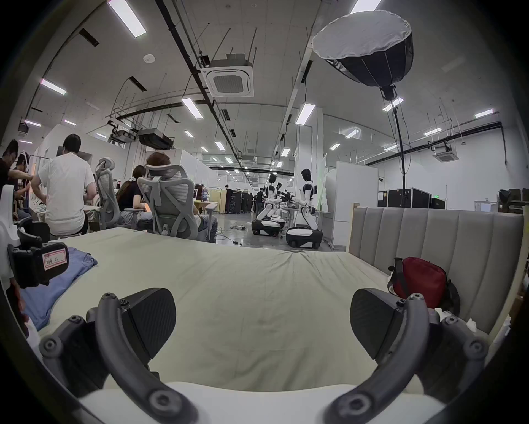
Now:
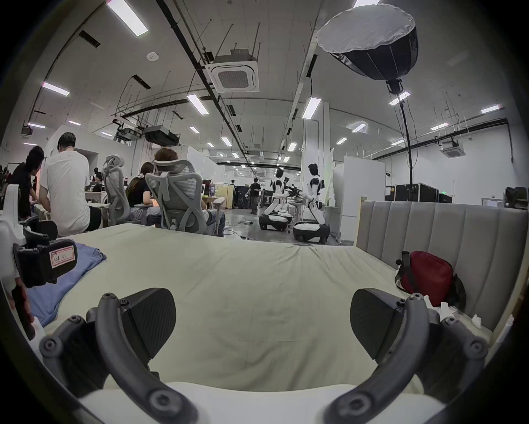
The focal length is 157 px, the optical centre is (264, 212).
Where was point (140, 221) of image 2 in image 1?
[130, 225]
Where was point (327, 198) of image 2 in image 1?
[319, 203]
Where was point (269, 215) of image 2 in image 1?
[262, 221]
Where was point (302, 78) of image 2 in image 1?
[296, 83]
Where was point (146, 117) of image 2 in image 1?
[140, 119]
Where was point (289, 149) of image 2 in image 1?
[283, 154]
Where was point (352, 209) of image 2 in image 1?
[345, 215]
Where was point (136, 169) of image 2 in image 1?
[129, 172]
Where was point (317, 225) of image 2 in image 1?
[310, 231]
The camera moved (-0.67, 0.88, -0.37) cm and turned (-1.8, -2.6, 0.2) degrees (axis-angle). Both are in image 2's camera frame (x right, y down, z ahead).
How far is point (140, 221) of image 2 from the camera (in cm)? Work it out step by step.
In image 1: (130, 225)
Lens distortion: too large to triangulate
Depth by eye ≈ 135.9 cm
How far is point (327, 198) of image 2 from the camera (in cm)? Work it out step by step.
In image 1: (319, 203)
Lens distortion: small
Without the rotation = (319, 203) rotated by (1.8, 2.6, -0.2) degrees = (327, 198)
Disparity in x = 327 − 327 = 0 px, too small to triangulate
Depth by eye ≈ 335.6 cm
